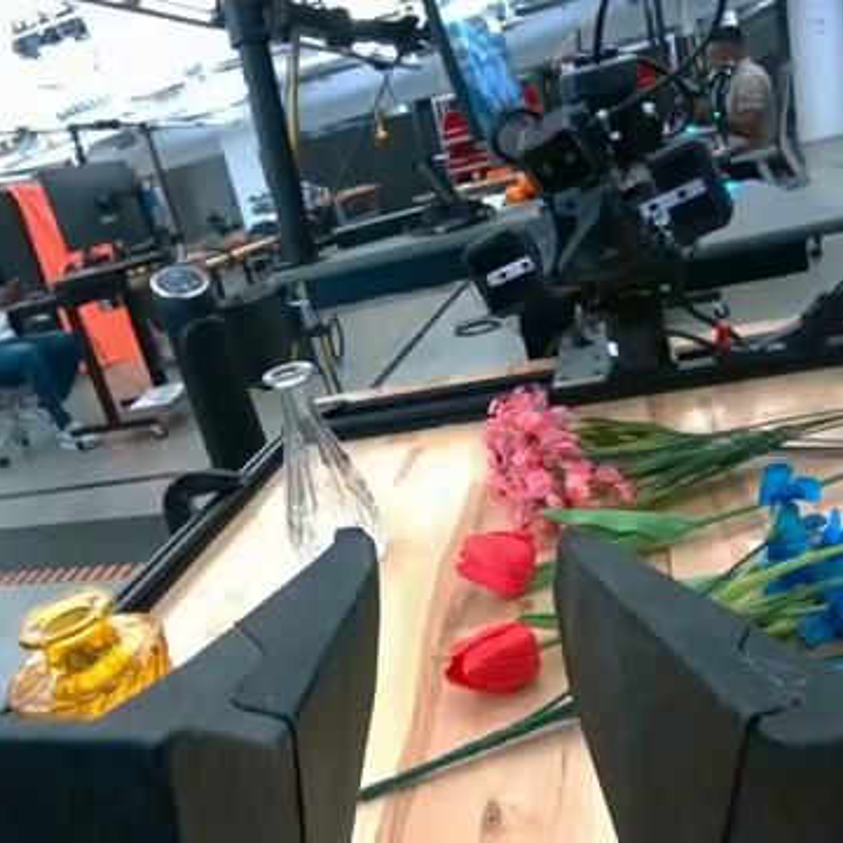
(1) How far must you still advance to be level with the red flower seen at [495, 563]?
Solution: I'd say 0.292 m.
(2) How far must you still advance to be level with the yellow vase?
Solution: I'd say 0.187 m.
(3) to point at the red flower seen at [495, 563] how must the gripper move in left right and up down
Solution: Slide 0.044 m right and 0.169 m down.
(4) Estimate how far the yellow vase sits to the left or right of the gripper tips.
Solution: Close to 0.146 m left.
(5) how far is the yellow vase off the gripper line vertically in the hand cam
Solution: Jog 0.159 m down.
